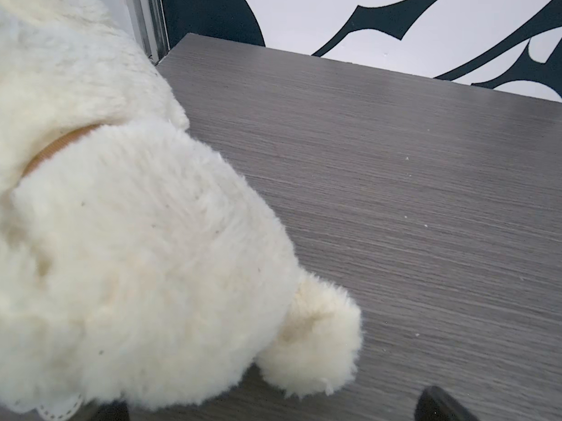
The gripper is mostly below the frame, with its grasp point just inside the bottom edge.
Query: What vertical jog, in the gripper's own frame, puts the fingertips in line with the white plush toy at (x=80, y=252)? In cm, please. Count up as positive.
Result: 4.6
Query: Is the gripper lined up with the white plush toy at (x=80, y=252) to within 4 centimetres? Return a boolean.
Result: False
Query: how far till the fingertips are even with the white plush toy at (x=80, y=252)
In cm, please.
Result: 1.0
